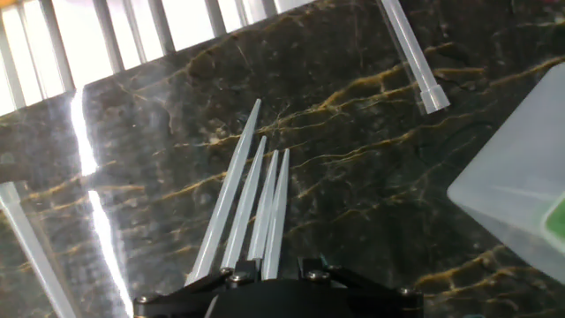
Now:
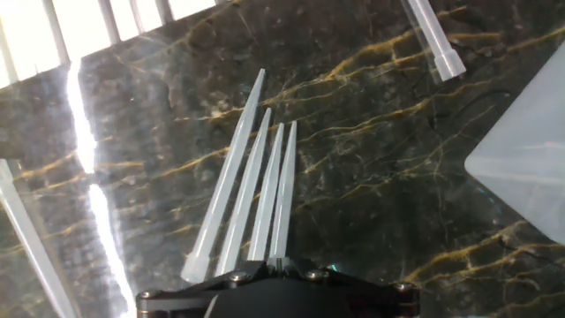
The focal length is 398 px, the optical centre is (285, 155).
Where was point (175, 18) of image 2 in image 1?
[176, 49]
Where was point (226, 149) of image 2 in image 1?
[223, 174]
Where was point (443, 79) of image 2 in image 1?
[428, 111]
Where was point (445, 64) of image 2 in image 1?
[430, 98]
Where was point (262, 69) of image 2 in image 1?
[258, 99]
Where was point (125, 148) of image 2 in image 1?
[128, 172]
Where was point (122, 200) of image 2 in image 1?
[125, 222]
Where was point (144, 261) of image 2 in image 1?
[146, 279]
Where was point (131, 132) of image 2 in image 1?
[133, 156]
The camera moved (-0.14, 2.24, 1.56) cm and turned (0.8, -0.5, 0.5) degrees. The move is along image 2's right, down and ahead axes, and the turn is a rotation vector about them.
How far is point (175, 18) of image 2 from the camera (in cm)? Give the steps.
Same point in image 1: (176, 49)
Lens distortion: small
Without the rotation = (176, 49) rotated by (-0.8, 0.5, -0.5) degrees = (179, 56)
Shift in y = 56 - 18 = 38 px
Pixels from centre = 56 - 155 = -99 px
Depth = (focal length * move down - pixels from centre * move ahead) / shift = (398 * 2.24 - (-99) * 1.56) / 38 = (891.52 - (-154.44)) / 38 = 1045.96 / 38 = 27.5 cm
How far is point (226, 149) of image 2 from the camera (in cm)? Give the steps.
Same point in image 1: (223, 174)
Lens distortion: small
Without the rotation = (223, 174) rotated by (-0.8, 0.5, -0.5) degrees = (227, 180)
Shift in y = 180 - 149 = 31 px
Pixels from centre = 180 - 155 = 25 px
Depth = (focal length * move down - pixels from centre * move ahead) / shift = (398 * 2.24 - 25 * 1.56) / 31 = (891.52 - 39) / 31 = 852.52 / 31 = 27.5 cm
